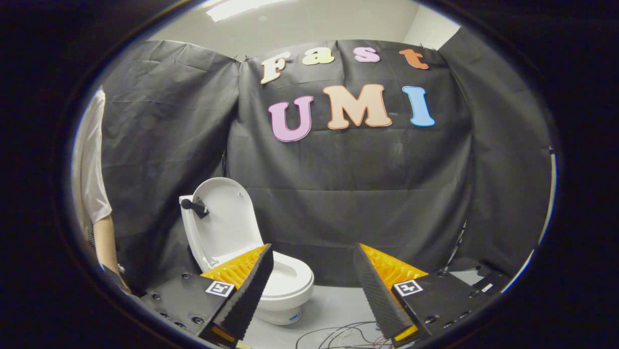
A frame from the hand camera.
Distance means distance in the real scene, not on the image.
[request] Distance between the spot at pixel (x=371, y=101) and the spot at pixel (x=408, y=204) please
[reply] 25.6 inches
[request] Distance between the spot at pixel (x=269, y=77) and the spot at pixel (x=364, y=212) please
[reply] 45.3 inches
[request] Distance between the spot at pixel (x=364, y=81) and the spot at pixel (x=332, y=153) please
[reply] 20.1 inches
[request] I'd like the distance from the camera to the spot at pixel (x=269, y=77).
[reply] 36.4 inches
[request] Range to the spot at pixel (x=364, y=212)?
[reply] 32.3 inches
[request] What's the distance to the spot at pixel (x=364, y=81) from the camera position?
[reply] 29.3 inches
[request] Estimate how far from the lens the spot at pixel (x=235, y=92) is.
[reply] 38.3 inches
[request] Is the spot at pixel (x=371, y=101) nearer than 50 inches to the camera or not? Return a boolean.
[reply] true
